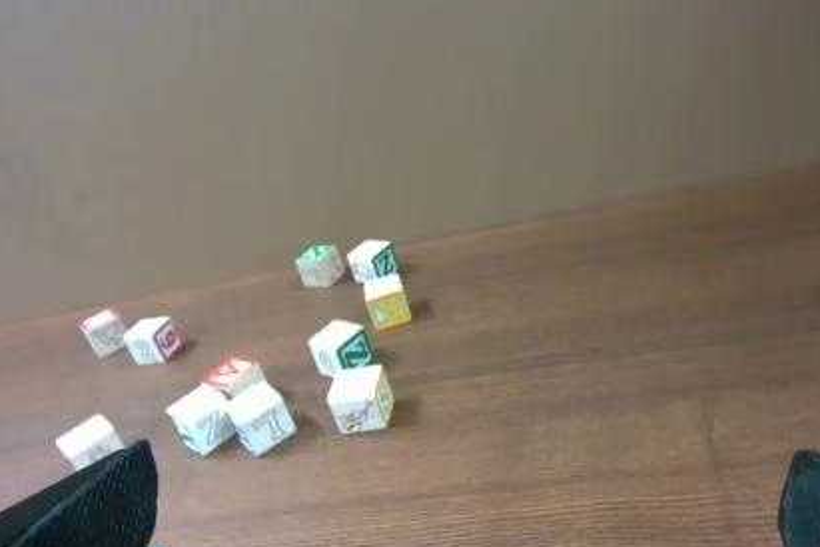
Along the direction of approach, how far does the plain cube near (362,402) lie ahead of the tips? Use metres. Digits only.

0.241

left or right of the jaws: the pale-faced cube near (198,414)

left

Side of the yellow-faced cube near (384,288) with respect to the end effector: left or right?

left

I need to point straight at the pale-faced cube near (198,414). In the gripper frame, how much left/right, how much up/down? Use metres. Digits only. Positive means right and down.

-0.172, 0.196

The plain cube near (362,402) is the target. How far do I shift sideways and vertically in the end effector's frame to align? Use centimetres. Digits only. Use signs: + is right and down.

-6.5, 17.6

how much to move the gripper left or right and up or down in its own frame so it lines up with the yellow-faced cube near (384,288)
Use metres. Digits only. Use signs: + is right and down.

-0.069, 0.173

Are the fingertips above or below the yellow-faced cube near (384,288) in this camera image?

below

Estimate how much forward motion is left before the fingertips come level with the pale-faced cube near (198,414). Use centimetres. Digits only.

25.3

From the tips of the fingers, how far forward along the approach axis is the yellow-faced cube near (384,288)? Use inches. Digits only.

14.9

